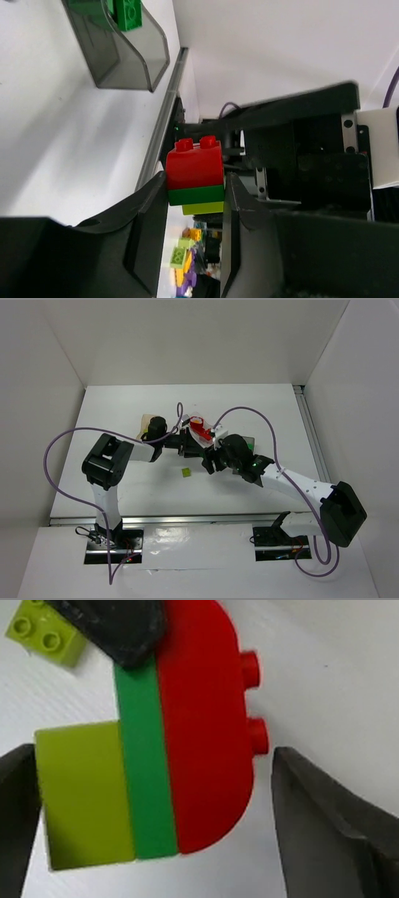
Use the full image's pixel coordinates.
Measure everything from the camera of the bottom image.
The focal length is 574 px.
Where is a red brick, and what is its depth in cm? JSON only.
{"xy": [208, 719], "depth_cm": 12.6}
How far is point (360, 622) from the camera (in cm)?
26.4
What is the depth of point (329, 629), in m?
0.27
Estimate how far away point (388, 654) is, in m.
0.26
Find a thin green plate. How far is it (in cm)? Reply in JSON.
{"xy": [140, 763], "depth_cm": 12.6}
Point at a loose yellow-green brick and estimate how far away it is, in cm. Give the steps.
Position in the image: (45, 628)
Opposite edges: (16, 612), (83, 653)
Apparent size = sqrt((83 - 16)^2 + (653 - 612)^2) = 79 px
Real size ≈ 3.6 cm
Distance = focal length * real size / apparent size = 574 * 3.6 / 79 = 26.2 cm
